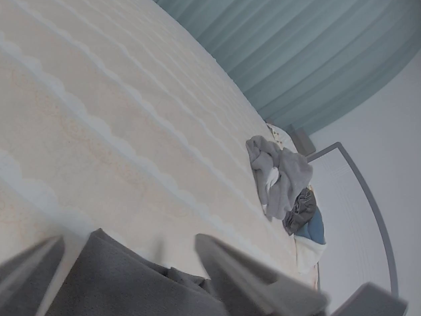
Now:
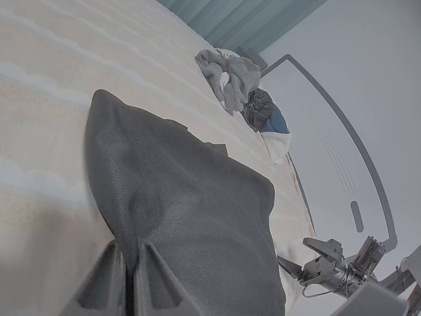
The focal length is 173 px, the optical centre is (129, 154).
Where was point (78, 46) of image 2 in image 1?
[109, 134]
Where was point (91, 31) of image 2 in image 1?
[135, 108]
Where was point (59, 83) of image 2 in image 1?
[59, 200]
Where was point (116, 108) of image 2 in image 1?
[120, 261]
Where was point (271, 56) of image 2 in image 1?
[321, 141]
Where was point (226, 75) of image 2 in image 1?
[276, 172]
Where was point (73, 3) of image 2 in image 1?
[125, 62]
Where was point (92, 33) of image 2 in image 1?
[134, 111]
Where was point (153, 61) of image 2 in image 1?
[200, 156]
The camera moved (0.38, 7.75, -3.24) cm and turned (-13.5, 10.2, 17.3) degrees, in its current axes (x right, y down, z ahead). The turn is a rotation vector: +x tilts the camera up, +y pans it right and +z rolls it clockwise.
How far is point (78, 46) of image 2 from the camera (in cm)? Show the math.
Match in image 1: (109, 134)
Lens distortion: too large to triangulate
Estimated depth ≈ 16.6 cm
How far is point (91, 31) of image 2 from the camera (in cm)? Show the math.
Match in image 1: (135, 108)
Lens distortion: too large to triangulate
Estimated depth ≈ 19.7 cm
